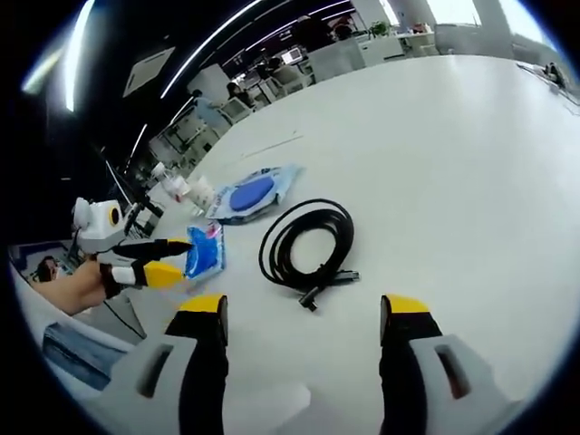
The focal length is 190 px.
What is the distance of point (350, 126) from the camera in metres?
0.359

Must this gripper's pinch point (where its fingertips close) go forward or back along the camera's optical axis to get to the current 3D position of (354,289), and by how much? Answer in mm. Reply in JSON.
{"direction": "forward", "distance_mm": 37}

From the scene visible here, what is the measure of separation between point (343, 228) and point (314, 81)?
300.5 centimetres

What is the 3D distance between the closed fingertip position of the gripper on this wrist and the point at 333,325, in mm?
57

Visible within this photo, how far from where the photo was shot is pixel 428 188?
0.186 meters

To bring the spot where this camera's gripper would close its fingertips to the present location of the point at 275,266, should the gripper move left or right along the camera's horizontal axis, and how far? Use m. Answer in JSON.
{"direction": "left", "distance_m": 0.038}

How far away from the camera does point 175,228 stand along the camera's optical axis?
51.9 centimetres

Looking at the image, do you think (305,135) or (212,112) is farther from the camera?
(212,112)

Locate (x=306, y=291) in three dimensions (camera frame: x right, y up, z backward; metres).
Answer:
(0.008, -0.083, -0.188)

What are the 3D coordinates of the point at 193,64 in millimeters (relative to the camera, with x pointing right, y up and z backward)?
(-2916, 4060, -3476)

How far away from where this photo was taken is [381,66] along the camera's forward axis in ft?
1.963

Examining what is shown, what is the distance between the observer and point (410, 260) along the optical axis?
0.499 feet

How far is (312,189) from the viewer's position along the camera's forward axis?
289 mm

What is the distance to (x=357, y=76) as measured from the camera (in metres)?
0.611

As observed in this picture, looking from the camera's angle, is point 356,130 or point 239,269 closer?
point 239,269

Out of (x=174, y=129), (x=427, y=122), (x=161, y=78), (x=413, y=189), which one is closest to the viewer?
(x=413, y=189)

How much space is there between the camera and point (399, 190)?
8.13 inches

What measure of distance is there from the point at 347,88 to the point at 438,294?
2.145 feet

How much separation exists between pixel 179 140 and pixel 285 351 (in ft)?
19.728

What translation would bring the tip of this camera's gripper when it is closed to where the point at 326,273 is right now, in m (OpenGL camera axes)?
(0.014, -0.002, -0.044)

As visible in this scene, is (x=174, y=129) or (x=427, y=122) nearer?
(x=427, y=122)

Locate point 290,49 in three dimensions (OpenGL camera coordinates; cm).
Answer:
(-15.2, 275.9, -237.3)

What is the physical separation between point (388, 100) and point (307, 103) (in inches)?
13.15

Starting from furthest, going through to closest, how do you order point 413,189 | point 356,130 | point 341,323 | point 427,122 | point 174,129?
1. point 174,129
2. point 356,130
3. point 427,122
4. point 413,189
5. point 341,323

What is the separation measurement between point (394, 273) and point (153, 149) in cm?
611.7

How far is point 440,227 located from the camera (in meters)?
0.152

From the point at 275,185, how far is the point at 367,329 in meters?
0.272
